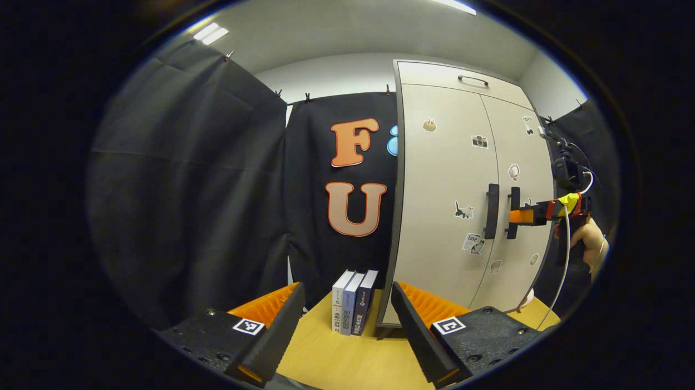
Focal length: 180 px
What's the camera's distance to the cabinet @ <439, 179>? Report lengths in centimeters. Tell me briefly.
From the viewpoint of this photo, the cabinet @ <439, 179> is 38.0 cm away.

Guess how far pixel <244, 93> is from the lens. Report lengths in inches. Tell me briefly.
Seen from the camera, pixel <244, 93> lies at a depth of 23.7 in.

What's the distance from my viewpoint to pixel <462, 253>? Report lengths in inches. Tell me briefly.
The camera sees pixel <462, 253> at a depth of 13.9 in.

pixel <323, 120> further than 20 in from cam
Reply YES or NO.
YES.

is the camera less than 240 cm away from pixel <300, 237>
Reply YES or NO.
YES.

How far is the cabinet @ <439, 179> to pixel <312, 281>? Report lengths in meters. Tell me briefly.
The real-world distance between the cabinet @ <439, 179> and pixel <312, 281> is approximately 1.058 m.

